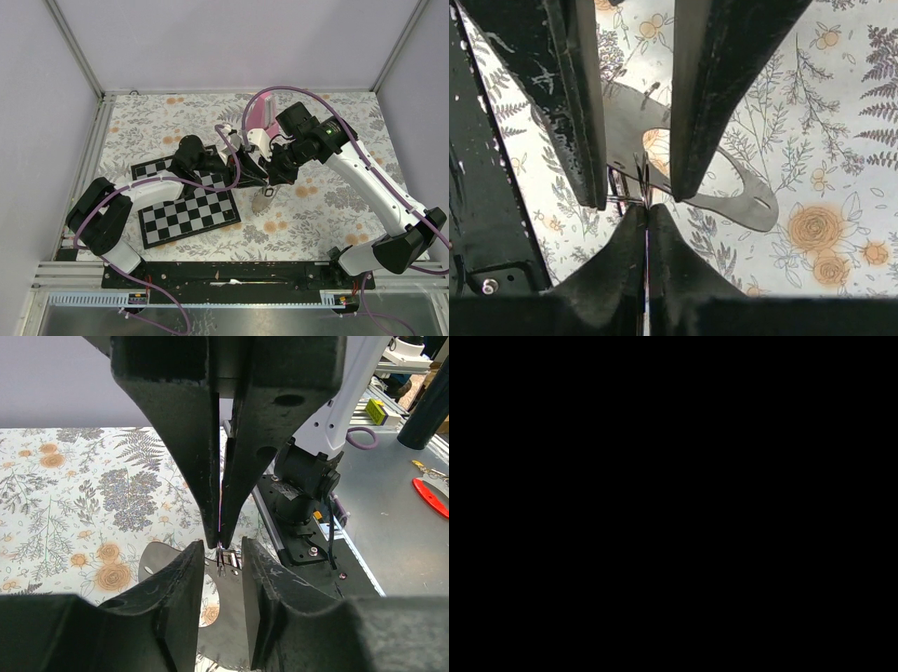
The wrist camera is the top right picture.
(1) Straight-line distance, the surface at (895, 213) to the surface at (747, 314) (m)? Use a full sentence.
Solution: The straight-line distance between the surface at (895, 213) and the surface at (747, 314) is 0.40 m.
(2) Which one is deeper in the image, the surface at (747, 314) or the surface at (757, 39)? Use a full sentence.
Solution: Of the surface at (757, 39) and the surface at (747, 314), the more remote from the camera is the surface at (757, 39).
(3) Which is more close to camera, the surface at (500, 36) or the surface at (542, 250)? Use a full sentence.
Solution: Between the surface at (500, 36) and the surface at (542, 250), the one that comes first in depth is the surface at (500, 36).
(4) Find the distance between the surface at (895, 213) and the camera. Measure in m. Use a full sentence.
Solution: Relative to the camera, the surface at (895, 213) sits at a depth of 0.39 m.
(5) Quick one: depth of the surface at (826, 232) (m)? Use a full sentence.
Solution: The picture puts the surface at (826, 232) at a depth of 0.40 m.
